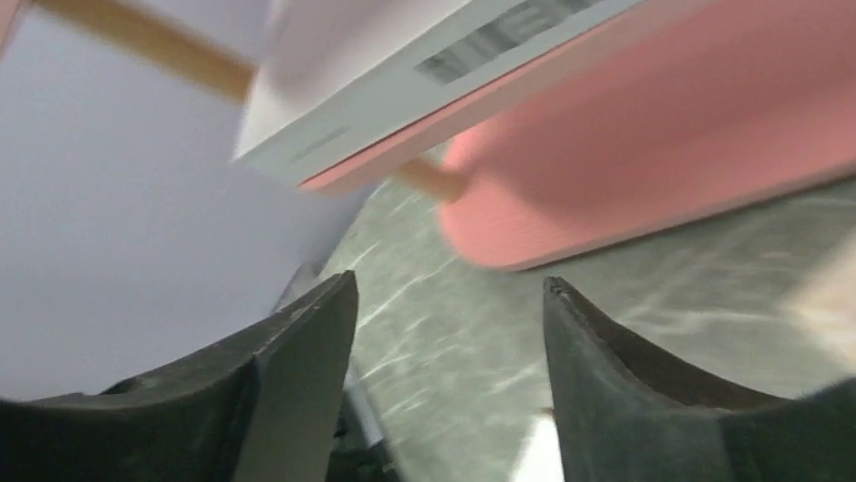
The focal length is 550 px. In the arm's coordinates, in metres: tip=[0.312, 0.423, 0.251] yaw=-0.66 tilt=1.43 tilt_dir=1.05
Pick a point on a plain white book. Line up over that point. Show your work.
Plain white book: at (422, 5)
Spot straight below the gripper: (739, 396)
Error right in the image ≈ -0.015 m
Error up in the image ≈ 0.122 m
Image right, in the arm's axes = (cos(yaw), sin(yaw)) = (cos(-0.66), sin(-0.66)) = (0.790, -0.613)
Image up, in the arm's axes = (-sin(yaw), cos(yaw)) = (0.613, 0.790)
Move = error right × image right + error up × image up = -0.015 × (0.790, -0.613) + 0.122 × (0.613, 0.790) = (0.063, 0.106) m
Target = tip + move = (0.312, 0.423) + (0.063, 0.106) = (0.375, 0.529) m
Length of the move = √(0.063² + 0.106²) = 0.123 m
Lined up before the move (within 0.02 m)? 0.123 ≥ 0.02, so no
